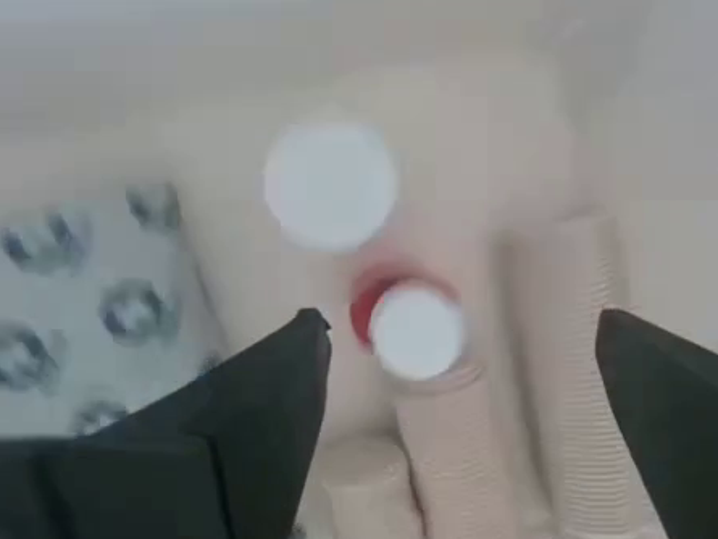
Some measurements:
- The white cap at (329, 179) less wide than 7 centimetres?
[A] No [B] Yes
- [B] Yes
